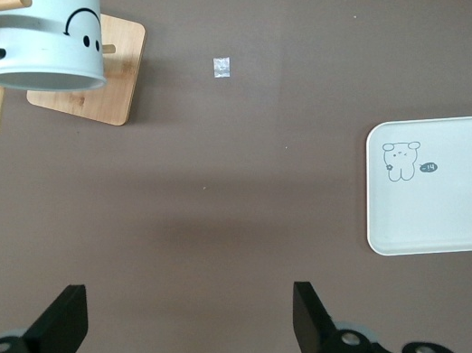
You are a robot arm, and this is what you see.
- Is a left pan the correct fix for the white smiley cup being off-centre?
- yes
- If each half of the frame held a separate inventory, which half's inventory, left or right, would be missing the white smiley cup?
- right
